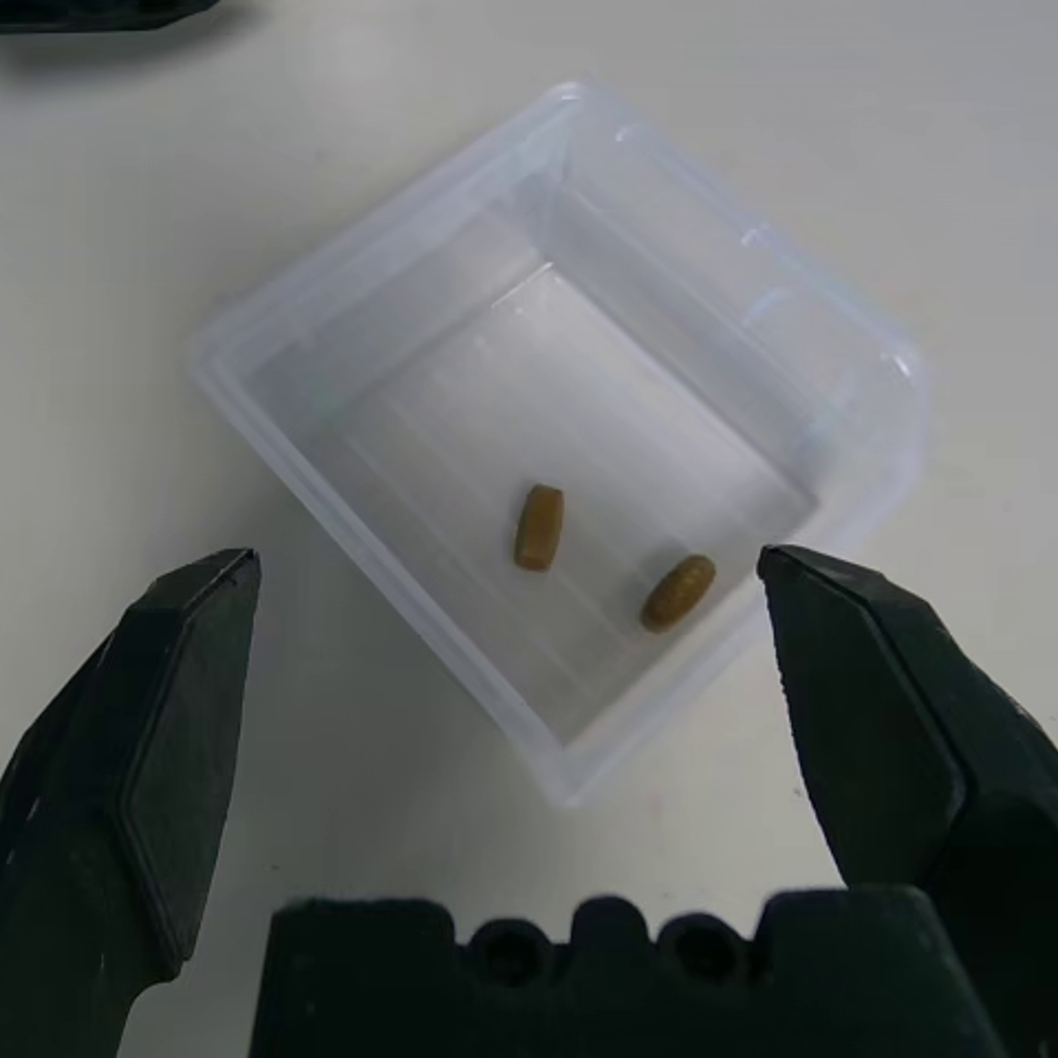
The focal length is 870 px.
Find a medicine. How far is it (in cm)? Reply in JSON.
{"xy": [684, 585], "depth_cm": 18.1}
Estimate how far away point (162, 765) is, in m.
0.086
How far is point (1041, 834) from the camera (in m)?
0.072
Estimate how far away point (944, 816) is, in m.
0.078
